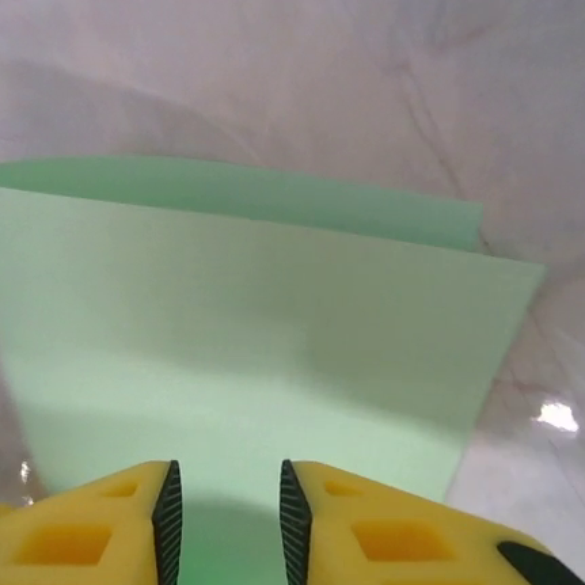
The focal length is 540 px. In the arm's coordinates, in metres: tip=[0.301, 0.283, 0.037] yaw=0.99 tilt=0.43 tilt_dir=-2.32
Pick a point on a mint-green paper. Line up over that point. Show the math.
Mint-green paper: at (230, 342)
Where the gripper would land: (279, 408)
Offset right in the image: about -0.011 m
Offset up in the image: about 0.013 m
Image right, in the arm's axes = (cos(yaw), sin(yaw)) = (cos(0.99), sin(0.99)) = (0.549, 0.836)
Image up, in the arm's axes = (-sin(yaw), cos(yaw)) = (-0.836, 0.549)
Move = offset right * image right + offset up * image up = -0.011 * (0.549, 0.836) + 0.013 * (-0.836, 0.549) = (-0.017, -0.002) m
Goal = tip + move = (0.301, 0.283) + (-0.017, -0.002) = (0.284, 0.281) m
Distance to move = sqrt((-0.017)^2 + (-0.002)^2) = 0.017 m
Lined up before the move (within 0.02 m)? 0.017 < 0.02, so yes
